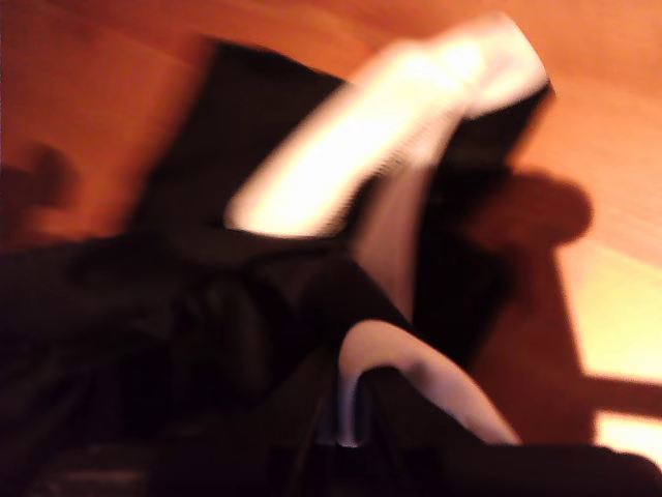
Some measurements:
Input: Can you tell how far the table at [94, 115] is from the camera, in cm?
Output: 33.6 cm
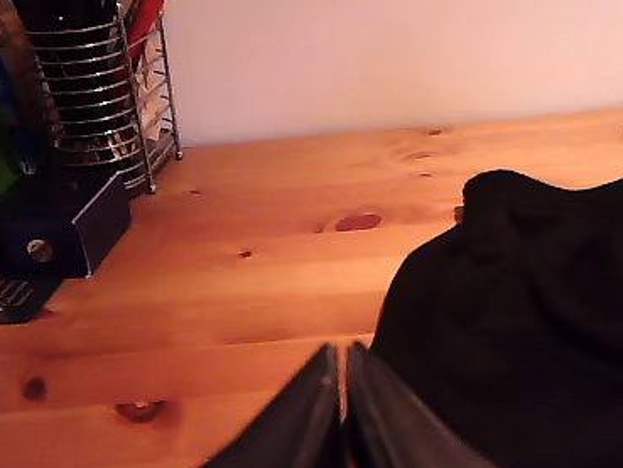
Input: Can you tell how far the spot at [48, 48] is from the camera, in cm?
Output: 59.7 cm
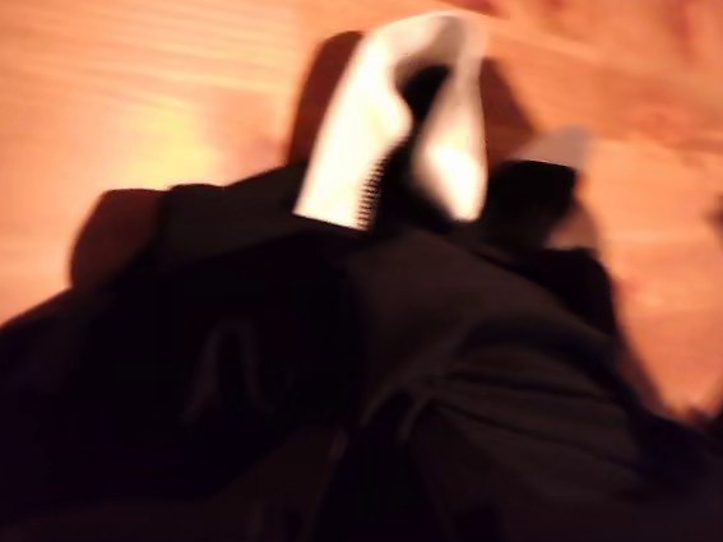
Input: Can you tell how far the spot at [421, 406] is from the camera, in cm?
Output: 11.1 cm
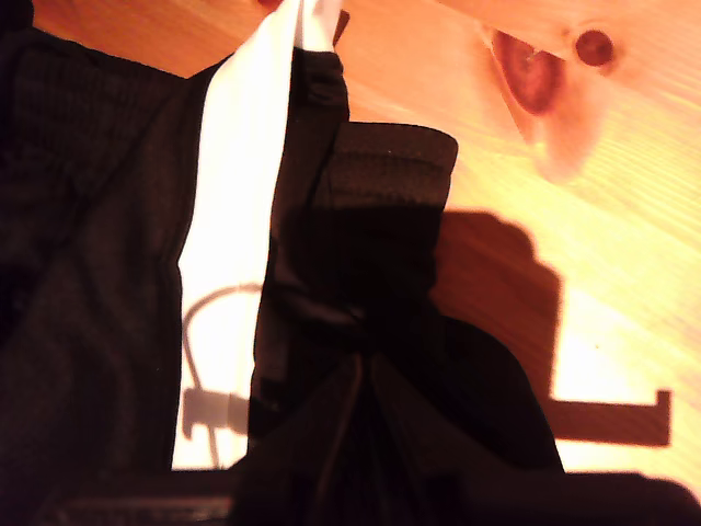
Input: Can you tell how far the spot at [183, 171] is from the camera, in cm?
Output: 22.0 cm
